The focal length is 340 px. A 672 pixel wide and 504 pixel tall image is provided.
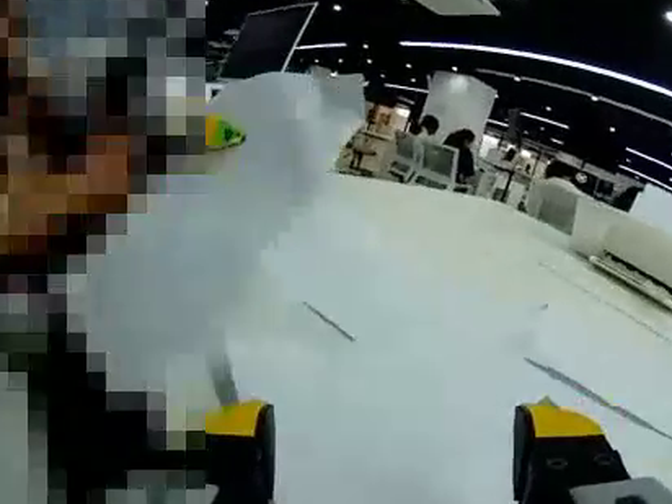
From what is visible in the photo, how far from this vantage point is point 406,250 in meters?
0.40

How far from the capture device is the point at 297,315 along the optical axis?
0.739 feet

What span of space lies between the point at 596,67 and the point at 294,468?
4667mm

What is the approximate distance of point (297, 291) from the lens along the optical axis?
254 millimetres

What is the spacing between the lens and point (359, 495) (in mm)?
111

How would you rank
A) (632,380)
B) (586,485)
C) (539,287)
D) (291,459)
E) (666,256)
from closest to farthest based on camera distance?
1. (586,485)
2. (291,459)
3. (632,380)
4. (539,287)
5. (666,256)

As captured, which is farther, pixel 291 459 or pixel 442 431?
pixel 442 431

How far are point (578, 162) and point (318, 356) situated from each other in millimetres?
3320

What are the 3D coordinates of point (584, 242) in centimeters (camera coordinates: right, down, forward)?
(59.8, -2.5, 67.3)

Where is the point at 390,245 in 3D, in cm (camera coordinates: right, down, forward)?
(6.3, -0.8, 39.6)

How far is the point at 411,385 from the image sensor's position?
18.1 centimetres

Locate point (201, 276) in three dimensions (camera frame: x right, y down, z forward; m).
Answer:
(-0.099, 0.017, 0.238)

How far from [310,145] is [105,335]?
0.20 m

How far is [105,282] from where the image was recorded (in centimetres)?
19.7

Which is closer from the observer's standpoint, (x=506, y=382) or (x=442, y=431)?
(x=442, y=431)

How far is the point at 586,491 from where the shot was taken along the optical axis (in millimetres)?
45

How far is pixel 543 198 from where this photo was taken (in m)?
2.18

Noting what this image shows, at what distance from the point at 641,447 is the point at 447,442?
0.500 feet

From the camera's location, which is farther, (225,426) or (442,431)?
(442,431)

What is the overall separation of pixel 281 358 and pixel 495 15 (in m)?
4.05

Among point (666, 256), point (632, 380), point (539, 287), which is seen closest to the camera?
point (632, 380)

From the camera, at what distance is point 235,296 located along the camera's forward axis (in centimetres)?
22.7

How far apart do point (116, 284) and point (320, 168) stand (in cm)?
16.8
